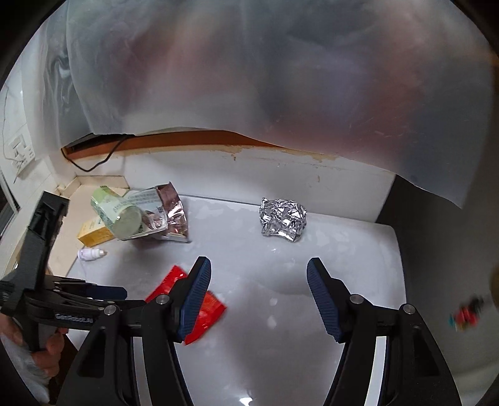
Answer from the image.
Prompt: Suppose the robot picks up the small white bottle @ 96,254, then the foil wrapper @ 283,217. Which way does its hand move between the picks, right or left?
Response: right

Prompt: Could the gripper sweep through the whole left half of the photo and hit the small white bottle @ 96,254?
Response: yes

